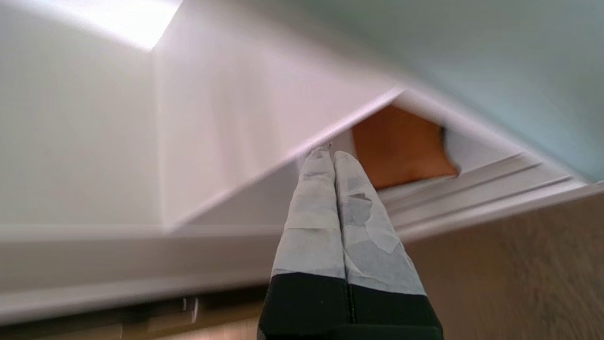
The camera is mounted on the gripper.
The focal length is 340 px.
point-to-point distance the spot at pixel 315,75–the shelf seen at 255,124:
0.128 m
range to the shelf seen at 255,124:
0.505 m
the spot at pixel 114,144 camera distance:
0.743 m
the spot at pixel 61,330 distance to camera:
0.661 m
Euclidean distance the spot at pixel 117,308 to the cushion seen at 401,148:
0.720 m
depth to the cushion seen at 401,148:
0.704 m
